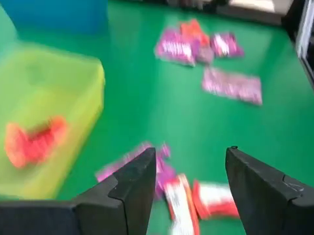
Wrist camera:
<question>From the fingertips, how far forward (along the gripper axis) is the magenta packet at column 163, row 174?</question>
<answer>12.8 centimetres</answer>
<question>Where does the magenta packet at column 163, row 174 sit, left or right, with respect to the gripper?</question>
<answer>Left</answer>
